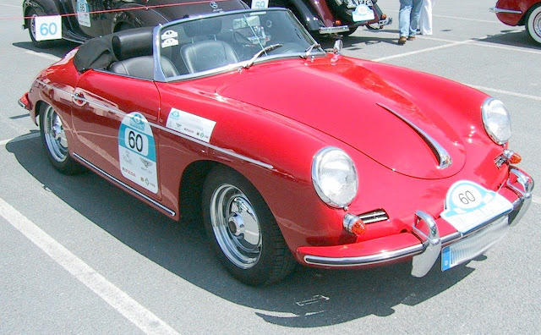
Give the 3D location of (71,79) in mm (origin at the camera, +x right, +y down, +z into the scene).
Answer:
(-1502, -666, 4602)

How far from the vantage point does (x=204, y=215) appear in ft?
11.6

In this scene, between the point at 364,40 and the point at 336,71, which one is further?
the point at 364,40

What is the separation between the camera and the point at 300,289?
11.0 ft

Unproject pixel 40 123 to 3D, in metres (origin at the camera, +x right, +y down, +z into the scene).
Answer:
(-1.96, -0.38, 5.20)

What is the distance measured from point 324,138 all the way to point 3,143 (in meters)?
3.91

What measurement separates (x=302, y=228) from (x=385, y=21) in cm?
845

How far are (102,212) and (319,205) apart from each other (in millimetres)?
2128

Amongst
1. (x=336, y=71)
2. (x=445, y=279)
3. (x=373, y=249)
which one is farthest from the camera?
(x=336, y=71)

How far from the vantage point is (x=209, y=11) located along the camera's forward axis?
28.2 ft

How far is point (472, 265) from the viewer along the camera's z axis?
3520 millimetres

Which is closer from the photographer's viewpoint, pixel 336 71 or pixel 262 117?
pixel 262 117

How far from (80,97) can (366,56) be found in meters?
6.04

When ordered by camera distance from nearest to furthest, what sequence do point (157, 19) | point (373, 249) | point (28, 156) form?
point (373, 249) < point (28, 156) < point (157, 19)

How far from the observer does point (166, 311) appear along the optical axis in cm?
319

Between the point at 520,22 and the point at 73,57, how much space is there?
26.5 feet

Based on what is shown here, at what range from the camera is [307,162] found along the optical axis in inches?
113

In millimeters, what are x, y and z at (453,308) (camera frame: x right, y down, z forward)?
(932, 717, 3107)

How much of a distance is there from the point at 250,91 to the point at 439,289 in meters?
1.56

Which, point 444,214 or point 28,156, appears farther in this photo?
point 28,156

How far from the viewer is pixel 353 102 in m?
3.56

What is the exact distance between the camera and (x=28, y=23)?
11.0 meters

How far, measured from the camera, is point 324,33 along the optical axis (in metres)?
9.50
